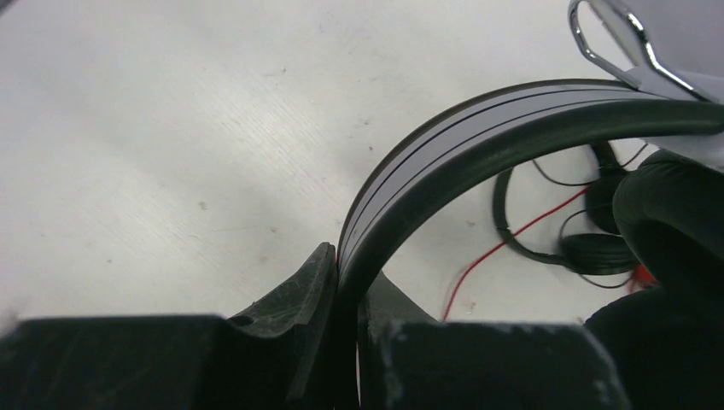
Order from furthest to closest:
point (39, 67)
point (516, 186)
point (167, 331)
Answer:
point (516, 186)
point (39, 67)
point (167, 331)

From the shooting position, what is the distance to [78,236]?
1.109 feet

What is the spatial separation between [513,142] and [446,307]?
0.368m

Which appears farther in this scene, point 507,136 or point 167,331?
point 507,136

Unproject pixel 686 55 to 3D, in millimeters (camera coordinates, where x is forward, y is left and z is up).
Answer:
(426, -381, 180)

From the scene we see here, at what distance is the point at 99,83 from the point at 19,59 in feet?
0.208

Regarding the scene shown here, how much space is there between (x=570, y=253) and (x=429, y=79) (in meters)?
0.244

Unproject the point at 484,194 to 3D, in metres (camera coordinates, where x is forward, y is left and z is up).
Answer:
(0.417, -0.140, 0.017)

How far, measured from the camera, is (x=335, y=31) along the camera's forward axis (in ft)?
1.213

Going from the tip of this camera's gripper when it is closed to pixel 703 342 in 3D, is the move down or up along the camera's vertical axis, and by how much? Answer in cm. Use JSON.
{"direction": "down", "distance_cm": 3.3}

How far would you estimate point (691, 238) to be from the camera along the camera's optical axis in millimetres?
115

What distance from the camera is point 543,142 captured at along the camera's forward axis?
0.077 metres

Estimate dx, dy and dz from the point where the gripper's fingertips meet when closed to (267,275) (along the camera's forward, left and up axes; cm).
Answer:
(22.6, 8.9, -5.0)

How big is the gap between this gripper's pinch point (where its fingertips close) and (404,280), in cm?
26.8

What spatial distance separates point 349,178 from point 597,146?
285 millimetres

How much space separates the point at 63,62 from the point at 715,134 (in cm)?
43.5

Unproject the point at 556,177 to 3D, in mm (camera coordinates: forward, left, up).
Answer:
(432, -231, 38)

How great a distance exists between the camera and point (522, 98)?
0.096 meters

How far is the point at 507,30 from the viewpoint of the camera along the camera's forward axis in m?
0.407

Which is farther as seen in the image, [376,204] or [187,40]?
[187,40]

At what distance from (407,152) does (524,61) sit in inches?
15.26

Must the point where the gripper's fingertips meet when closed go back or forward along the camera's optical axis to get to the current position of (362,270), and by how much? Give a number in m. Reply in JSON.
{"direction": "back", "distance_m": 0.062}

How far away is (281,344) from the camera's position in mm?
43

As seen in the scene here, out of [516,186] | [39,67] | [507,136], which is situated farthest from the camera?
[516,186]

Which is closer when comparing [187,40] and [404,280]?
[187,40]

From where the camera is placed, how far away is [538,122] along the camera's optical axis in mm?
78

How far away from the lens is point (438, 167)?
82 millimetres
